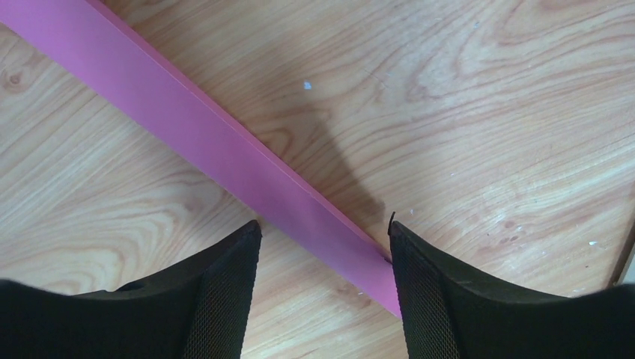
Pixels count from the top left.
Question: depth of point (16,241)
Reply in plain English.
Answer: Approximately 0.14 m.

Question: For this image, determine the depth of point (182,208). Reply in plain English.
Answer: About 0.14 m.

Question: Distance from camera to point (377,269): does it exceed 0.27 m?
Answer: No.

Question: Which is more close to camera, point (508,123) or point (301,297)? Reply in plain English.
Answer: Closer: point (508,123)

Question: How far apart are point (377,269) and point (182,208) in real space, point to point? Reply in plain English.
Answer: Approximately 0.09 m.

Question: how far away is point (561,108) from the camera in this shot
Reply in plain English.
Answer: Roughly 0.14 m.

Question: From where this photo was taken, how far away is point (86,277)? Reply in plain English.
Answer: Roughly 0.16 m from the viewpoint.

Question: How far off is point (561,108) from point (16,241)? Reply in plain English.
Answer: Estimated: 0.25 m.

